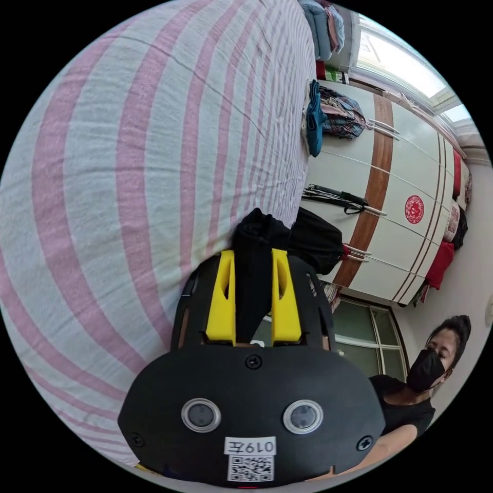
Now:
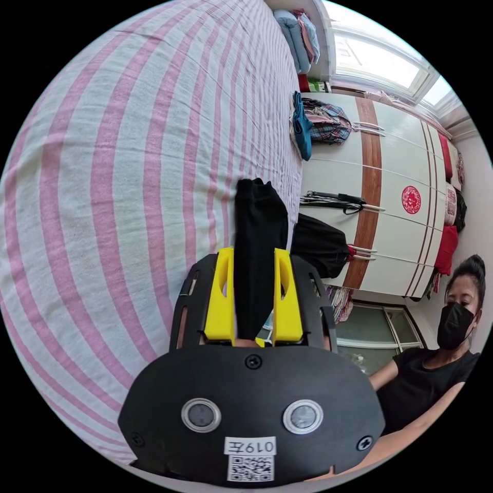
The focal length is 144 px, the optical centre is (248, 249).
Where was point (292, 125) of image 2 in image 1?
[306, 119]
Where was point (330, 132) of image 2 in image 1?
[342, 126]
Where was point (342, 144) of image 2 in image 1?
[353, 140]
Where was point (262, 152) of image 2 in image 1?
[266, 167]
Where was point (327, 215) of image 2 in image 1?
[327, 212]
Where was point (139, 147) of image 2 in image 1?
[67, 315]
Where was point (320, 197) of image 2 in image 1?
[322, 192]
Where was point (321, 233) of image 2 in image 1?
[318, 229]
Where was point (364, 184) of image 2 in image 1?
[370, 185]
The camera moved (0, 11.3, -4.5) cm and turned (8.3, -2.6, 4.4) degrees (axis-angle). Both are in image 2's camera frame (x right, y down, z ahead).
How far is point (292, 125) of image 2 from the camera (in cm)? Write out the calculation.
In image 1: (306, 119)
Lens distortion: too large to triangulate
Depth by eye: about 50.4 cm
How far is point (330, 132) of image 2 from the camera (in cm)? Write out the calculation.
In image 1: (342, 126)
Lens distortion: too large to triangulate
Depth by eye: about 105.0 cm
